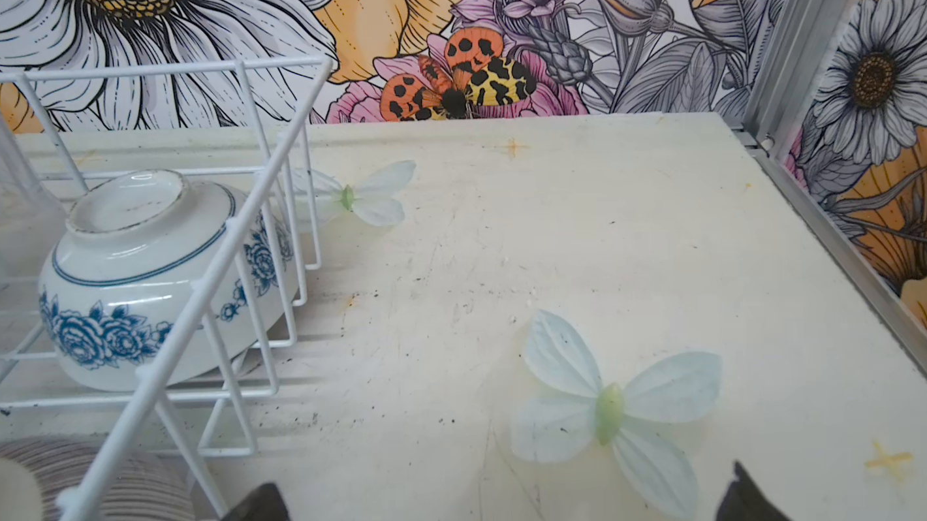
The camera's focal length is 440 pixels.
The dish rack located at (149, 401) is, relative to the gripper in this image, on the left.
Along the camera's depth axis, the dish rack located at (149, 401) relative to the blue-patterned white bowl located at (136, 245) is closer.
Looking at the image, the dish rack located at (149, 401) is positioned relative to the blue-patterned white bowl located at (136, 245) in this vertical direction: down.
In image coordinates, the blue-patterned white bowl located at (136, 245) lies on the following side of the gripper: left.
